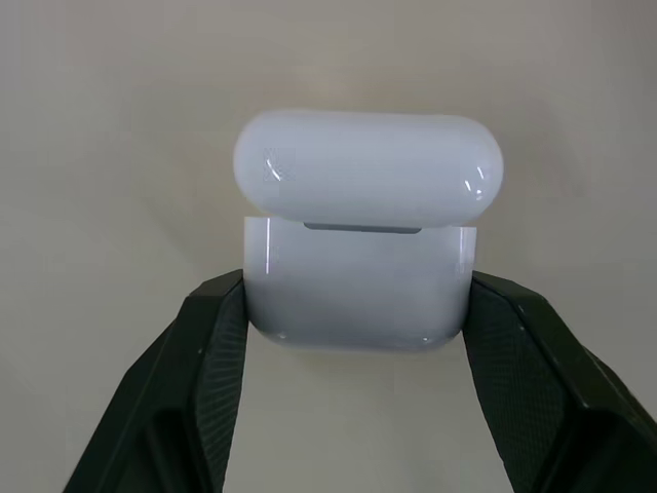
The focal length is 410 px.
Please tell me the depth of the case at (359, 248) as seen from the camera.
3 inches
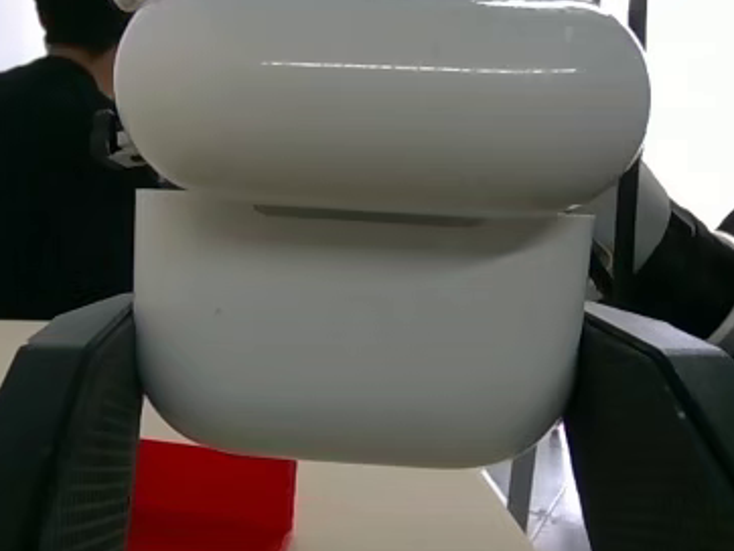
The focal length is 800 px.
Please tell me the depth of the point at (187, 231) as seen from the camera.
3 inches
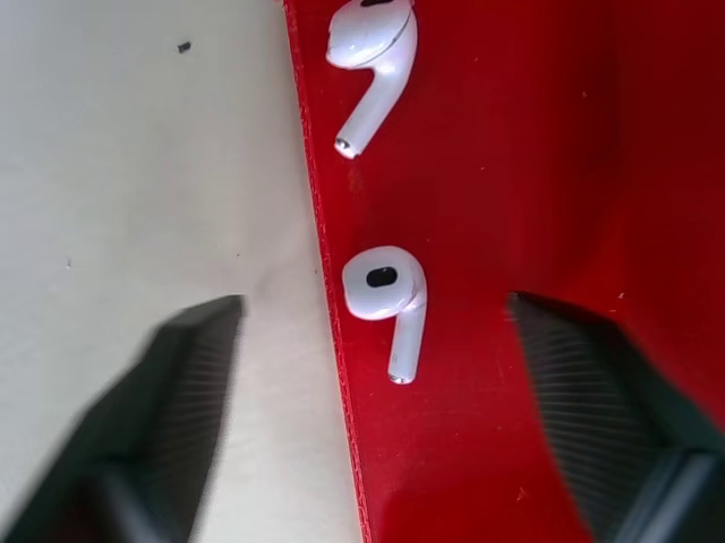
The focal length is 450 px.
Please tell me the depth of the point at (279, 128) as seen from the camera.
4 inches
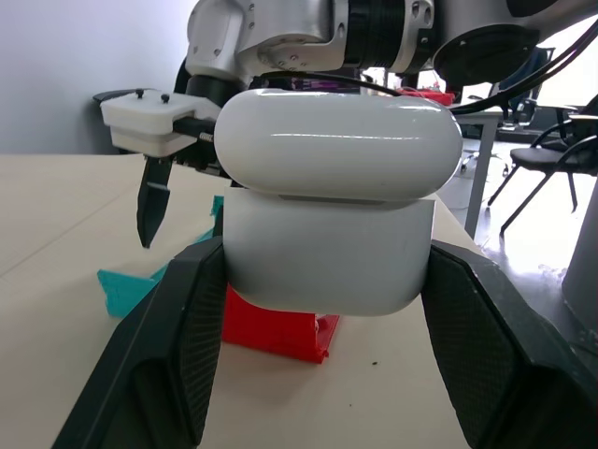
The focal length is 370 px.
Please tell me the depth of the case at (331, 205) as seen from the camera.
3 inches
